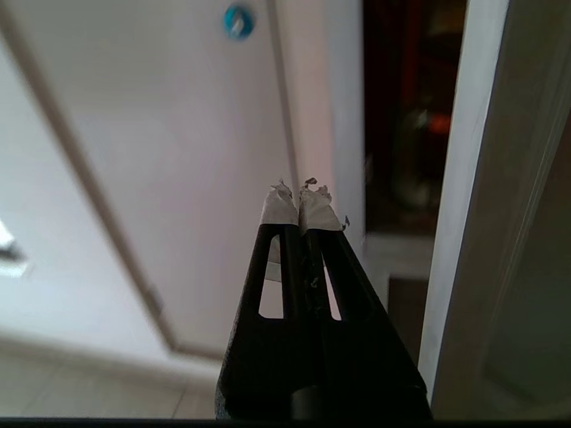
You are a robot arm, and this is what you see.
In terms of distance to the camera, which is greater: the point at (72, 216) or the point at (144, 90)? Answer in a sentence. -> Of the two, the point at (72, 216) and the point at (144, 90), the farther is the point at (72, 216).
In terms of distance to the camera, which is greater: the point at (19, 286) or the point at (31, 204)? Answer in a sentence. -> Of the two, the point at (19, 286) and the point at (31, 204), the farther is the point at (19, 286).
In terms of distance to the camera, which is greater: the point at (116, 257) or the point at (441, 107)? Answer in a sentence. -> Of the two, the point at (116, 257) and the point at (441, 107), the farther is the point at (116, 257).
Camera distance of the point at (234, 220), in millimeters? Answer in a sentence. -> The point at (234, 220) is at a depth of 891 millimeters.
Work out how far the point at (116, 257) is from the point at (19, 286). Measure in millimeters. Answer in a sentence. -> The Euclidean distance from the point at (116, 257) to the point at (19, 286) measures 572 millimeters.
